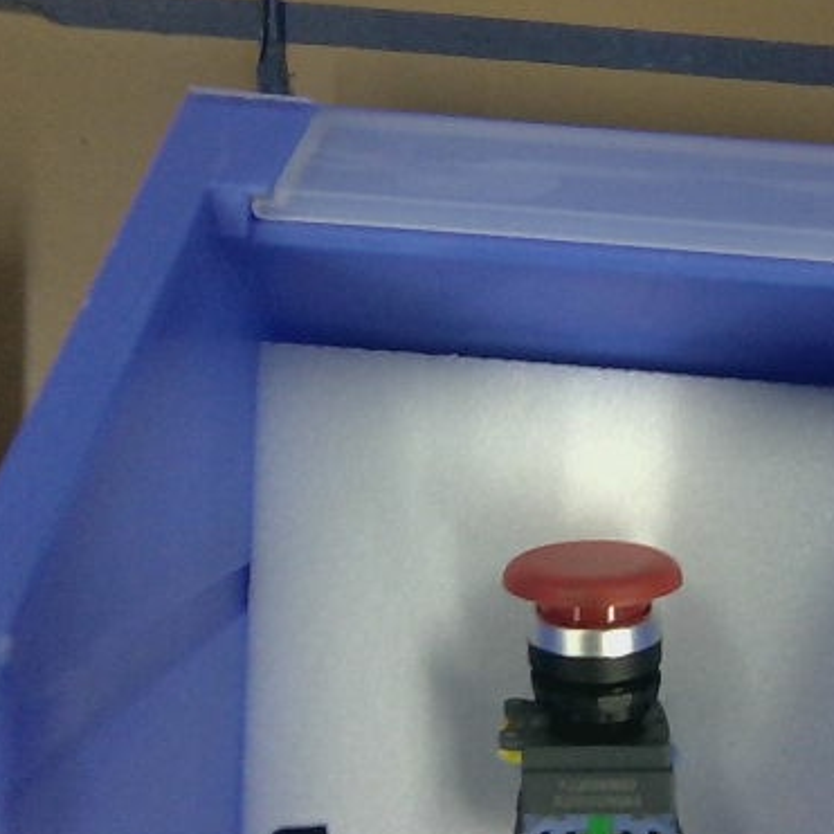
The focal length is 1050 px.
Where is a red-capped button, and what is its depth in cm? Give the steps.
Pixel: (585, 583)
Edges: (504, 584), (680, 584)
Size in the image = 680 - 504 = 176 px
Physical size ~ 3.7 cm
Depth = focal length * physical size / size in the image = 1050 * 3.7 / 176 = 22.1 cm
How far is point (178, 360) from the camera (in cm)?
19.2
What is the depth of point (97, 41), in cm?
26.6
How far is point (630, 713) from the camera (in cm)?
21.7
